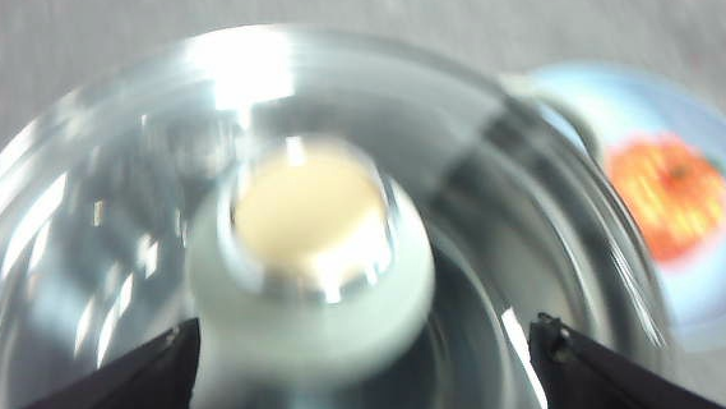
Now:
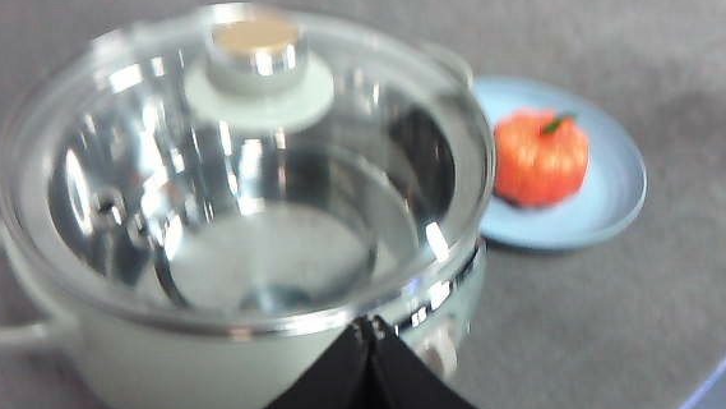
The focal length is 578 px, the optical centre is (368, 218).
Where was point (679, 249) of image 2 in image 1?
out of view
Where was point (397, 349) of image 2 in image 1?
on the gripper
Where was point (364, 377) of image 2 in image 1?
on the gripper
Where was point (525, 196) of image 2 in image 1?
hidden
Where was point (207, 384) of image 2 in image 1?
out of view
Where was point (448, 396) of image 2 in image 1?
on the gripper
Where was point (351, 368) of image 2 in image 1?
on the gripper
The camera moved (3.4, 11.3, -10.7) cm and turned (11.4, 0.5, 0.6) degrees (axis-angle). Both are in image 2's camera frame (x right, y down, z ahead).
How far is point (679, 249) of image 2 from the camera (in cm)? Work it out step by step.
In image 1: out of view, so can't triangulate
Depth ≈ 44.0 cm
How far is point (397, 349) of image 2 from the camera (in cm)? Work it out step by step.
In image 1: it moves with the camera, so can't triangulate
Depth ≈ 11.1 cm
